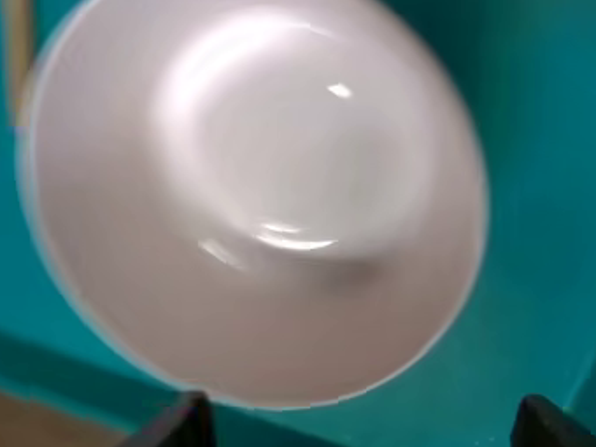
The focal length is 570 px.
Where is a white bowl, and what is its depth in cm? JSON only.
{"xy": [251, 165], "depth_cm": 18.1}
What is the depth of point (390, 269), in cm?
18.3
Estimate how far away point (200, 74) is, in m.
0.167
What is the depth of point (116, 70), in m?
0.151
